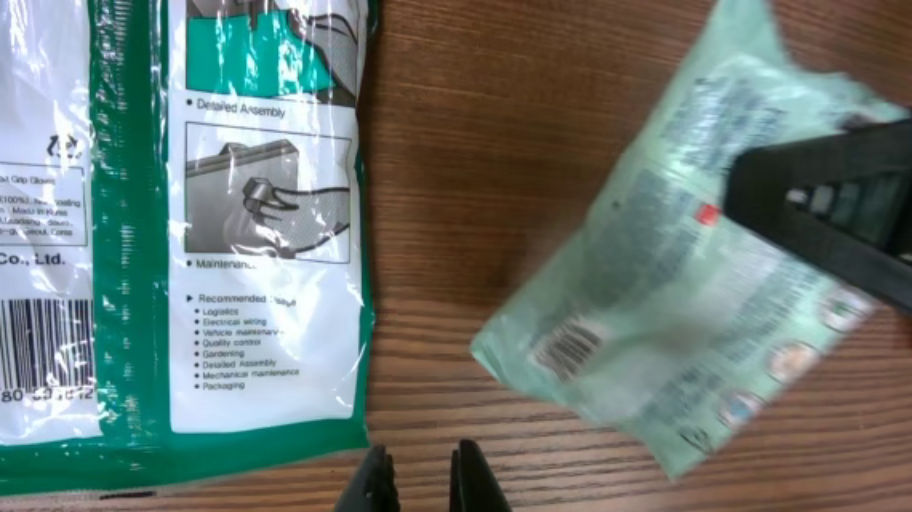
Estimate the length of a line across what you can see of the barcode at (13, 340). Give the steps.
Physical size ≈ 2.7 cm
Edge pixels: (12, 299), (16, 389)
Size in pixels = √((16 − 12)² + (389 − 299)²) = 90 px
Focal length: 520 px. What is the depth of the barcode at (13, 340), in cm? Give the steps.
Depth = focal length × physical size / size in pixels = 520 × 2.7 / 90 = 15.6 cm
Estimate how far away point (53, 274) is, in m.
0.144
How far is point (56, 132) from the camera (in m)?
0.138
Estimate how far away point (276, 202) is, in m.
0.158
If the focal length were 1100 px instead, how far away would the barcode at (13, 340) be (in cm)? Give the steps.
Depth = focal length × physical size / size in pixels = 1100 × 2.7 / 90 = 33.0 cm
